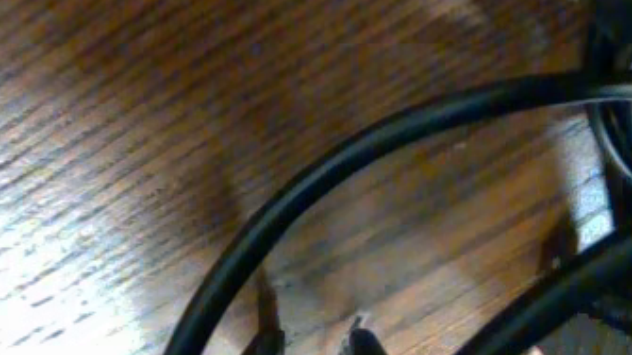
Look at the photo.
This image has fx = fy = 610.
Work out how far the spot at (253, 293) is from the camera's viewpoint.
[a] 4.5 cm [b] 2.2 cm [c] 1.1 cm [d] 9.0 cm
d
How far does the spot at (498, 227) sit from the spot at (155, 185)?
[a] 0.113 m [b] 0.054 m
b
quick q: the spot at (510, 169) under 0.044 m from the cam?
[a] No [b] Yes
a
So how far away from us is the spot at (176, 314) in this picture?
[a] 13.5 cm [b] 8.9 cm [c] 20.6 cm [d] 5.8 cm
b
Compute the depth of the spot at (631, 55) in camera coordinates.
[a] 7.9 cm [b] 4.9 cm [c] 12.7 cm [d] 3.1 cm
a
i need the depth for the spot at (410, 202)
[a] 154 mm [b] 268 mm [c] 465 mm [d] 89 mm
d
